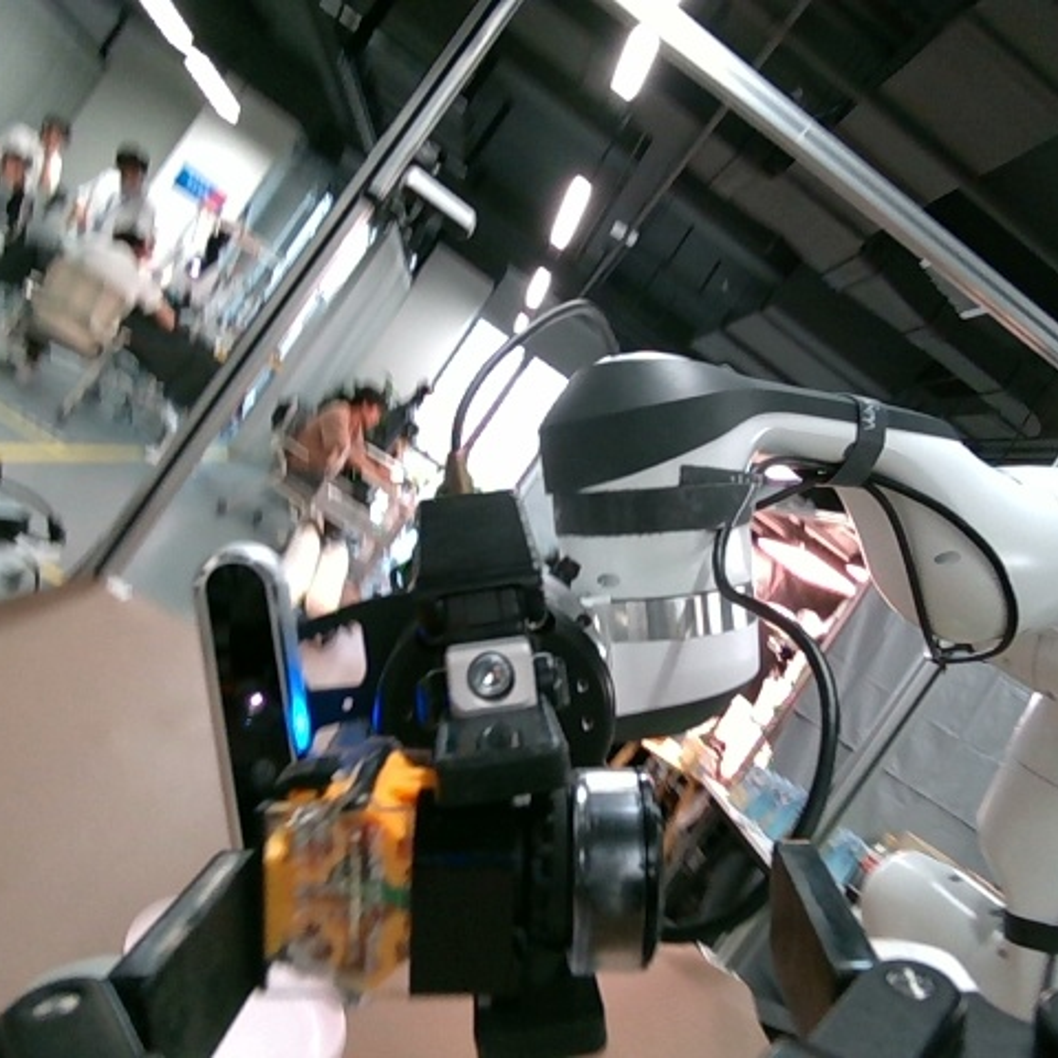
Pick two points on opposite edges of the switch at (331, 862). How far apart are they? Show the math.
True size ≈ 2.5 cm
Edge pixels: (264, 853), (410, 873)
Apparent size = √((410 − 264)² + (873 − 853)²) = 147 px
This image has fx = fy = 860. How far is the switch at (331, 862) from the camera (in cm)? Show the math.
Depth = focal length × true size ÷ apparent size = 860 × 2.5 ÷ 147 = 14.6 cm
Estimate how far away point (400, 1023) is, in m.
0.747
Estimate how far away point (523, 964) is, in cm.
15.6
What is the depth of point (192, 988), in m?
0.122
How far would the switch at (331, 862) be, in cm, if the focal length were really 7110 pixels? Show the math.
Depth = focal length × true size ÷ apparent size = 7110 × 2.5 ÷ 147 = 120.9 cm
